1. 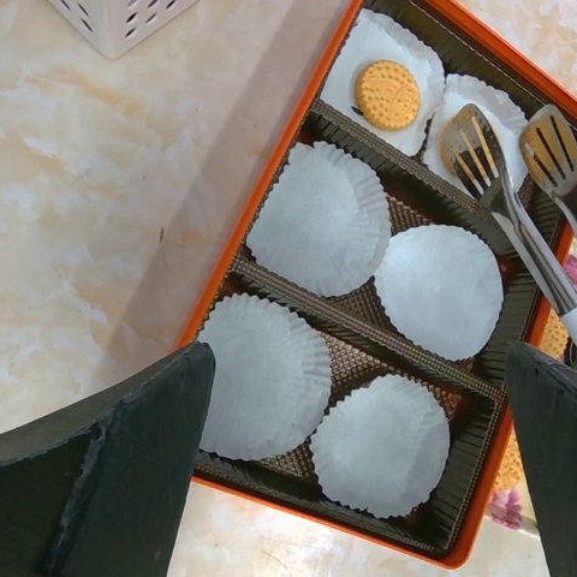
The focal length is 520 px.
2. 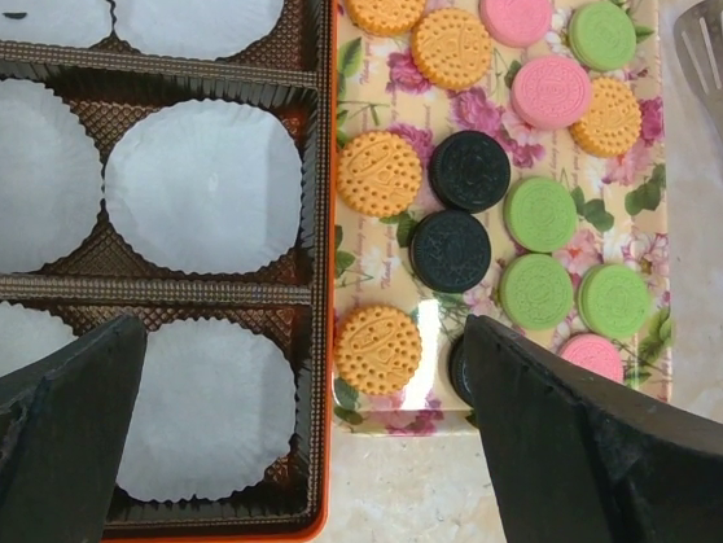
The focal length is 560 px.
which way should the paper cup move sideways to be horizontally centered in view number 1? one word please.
left
